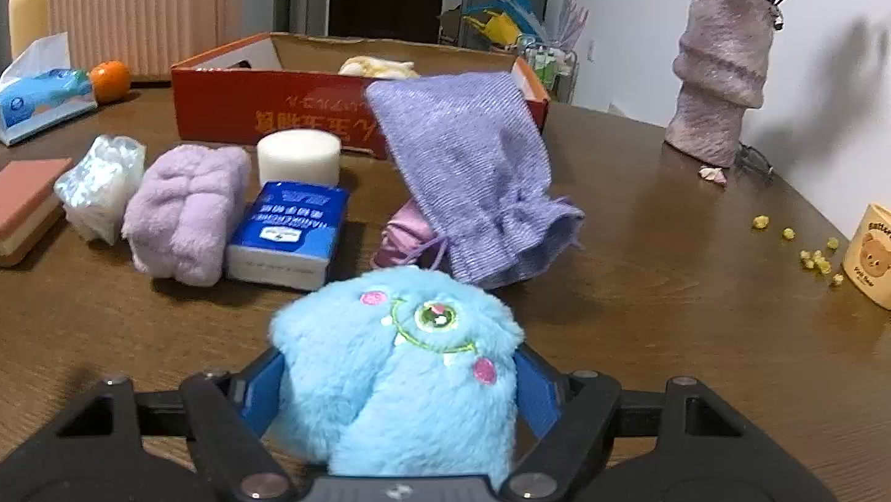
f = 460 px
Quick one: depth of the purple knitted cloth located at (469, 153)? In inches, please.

about 8.6 inches

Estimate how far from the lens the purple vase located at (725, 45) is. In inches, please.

about 16.5 inches

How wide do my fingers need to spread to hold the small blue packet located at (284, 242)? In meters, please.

about 0.053 meters

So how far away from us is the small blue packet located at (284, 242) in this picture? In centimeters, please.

about 22.2 centimeters

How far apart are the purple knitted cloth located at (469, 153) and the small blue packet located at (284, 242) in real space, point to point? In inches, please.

about 4.0 inches

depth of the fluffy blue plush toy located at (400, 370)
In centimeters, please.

about 12.1 centimeters

